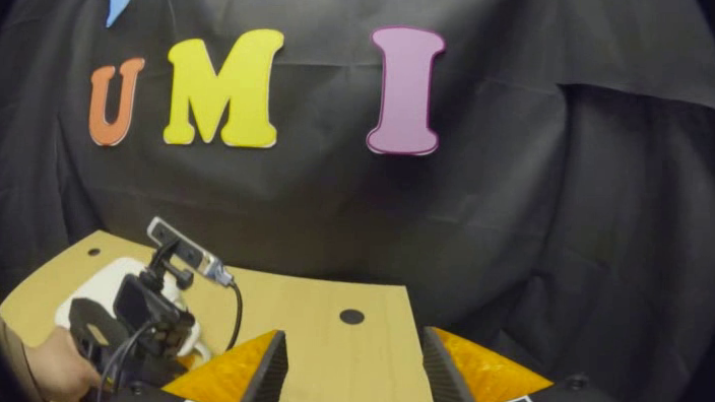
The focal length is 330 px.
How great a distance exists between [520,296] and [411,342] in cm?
48.6

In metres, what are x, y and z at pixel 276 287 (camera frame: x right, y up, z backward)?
(-0.207, -0.251, -0.814)

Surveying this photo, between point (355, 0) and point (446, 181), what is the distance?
565 mm

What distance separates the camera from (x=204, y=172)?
0.80m

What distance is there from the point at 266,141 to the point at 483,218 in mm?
598

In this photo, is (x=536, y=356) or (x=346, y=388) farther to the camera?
(x=536, y=356)

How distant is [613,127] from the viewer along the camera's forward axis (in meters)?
0.66

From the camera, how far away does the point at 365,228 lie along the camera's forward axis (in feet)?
2.77

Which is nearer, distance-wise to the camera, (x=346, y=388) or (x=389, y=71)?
(x=346, y=388)

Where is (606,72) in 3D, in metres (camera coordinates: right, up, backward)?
(0.632, 0.378, -0.610)

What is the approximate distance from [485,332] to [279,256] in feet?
2.34

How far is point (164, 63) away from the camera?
74.8cm

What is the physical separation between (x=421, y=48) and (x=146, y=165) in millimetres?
830

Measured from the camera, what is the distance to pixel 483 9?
0.67 metres

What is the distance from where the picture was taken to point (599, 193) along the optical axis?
71.9 centimetres

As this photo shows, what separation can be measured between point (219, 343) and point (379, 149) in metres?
0.60

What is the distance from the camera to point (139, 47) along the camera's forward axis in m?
0.74

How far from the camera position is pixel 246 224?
0.84 meters

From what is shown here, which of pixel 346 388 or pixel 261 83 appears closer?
pixel 346 388

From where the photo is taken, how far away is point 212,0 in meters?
0.68

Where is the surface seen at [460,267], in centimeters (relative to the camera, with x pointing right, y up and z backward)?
(28.5, -20.3, -86.9)
